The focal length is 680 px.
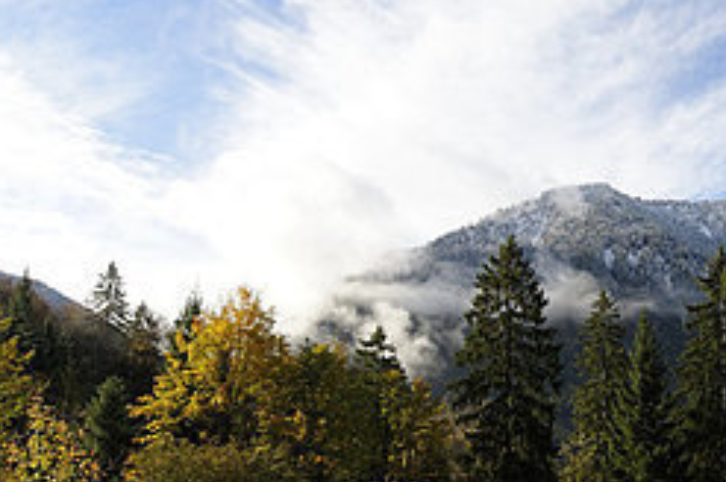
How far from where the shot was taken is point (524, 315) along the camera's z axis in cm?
3472

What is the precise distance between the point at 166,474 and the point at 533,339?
18086 mm

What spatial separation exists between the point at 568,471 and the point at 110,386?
3382 cm

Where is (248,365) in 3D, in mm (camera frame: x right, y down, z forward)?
(-4766, 6095, 34201)

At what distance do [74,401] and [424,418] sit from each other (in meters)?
37.3

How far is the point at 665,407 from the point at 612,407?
19.7ft

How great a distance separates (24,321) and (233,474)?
154ft

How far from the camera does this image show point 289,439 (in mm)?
37293

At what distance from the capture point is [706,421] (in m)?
35.2

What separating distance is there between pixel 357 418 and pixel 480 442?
34.9ft

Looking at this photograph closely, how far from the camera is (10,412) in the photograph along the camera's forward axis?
32.5m

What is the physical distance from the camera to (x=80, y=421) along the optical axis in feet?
182

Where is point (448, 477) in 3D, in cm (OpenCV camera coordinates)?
(639, 1679, 4662)

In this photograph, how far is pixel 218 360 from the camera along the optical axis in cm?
3457

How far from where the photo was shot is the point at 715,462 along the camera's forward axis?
33917 mm

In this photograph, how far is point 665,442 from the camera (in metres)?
35.4

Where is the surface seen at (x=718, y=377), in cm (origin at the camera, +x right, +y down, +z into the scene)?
(2105, 817, 3563)

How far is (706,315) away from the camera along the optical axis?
36519mm
